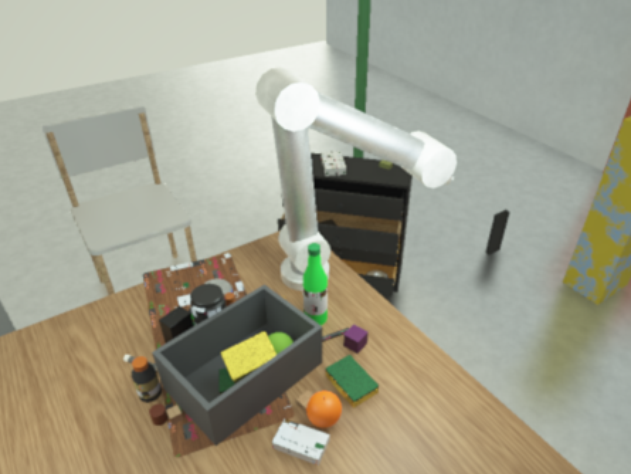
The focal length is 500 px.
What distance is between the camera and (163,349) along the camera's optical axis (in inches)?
41.78

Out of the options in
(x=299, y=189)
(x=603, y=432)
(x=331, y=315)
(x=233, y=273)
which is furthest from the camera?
(x=603, y=432)

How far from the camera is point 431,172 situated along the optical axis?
1219mm

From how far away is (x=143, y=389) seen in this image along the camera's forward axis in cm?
107.1

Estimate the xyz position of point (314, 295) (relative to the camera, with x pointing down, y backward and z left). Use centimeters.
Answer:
(14.2, -120.7, 0.3)

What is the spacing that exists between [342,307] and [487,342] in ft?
3.936

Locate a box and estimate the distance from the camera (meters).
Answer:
(176, 324), 1.175 meters

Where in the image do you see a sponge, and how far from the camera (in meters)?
(248, 356), 1.082 meters

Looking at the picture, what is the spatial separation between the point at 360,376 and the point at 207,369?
1.157 ft

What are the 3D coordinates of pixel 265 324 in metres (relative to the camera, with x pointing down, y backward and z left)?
(0.221, -1.275, 0.125)

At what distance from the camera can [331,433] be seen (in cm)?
102.6

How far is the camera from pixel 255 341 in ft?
3.609

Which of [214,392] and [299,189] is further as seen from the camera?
[299,189]

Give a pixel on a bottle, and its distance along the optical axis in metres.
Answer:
(315,287), 1.191 metres

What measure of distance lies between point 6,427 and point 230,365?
472mm

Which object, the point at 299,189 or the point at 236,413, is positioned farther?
the point at 299,189

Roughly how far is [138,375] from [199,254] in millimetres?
1781

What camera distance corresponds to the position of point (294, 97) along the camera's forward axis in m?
1.056

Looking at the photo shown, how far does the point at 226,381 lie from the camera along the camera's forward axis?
1.099 m

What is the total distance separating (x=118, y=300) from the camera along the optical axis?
136.2 cm
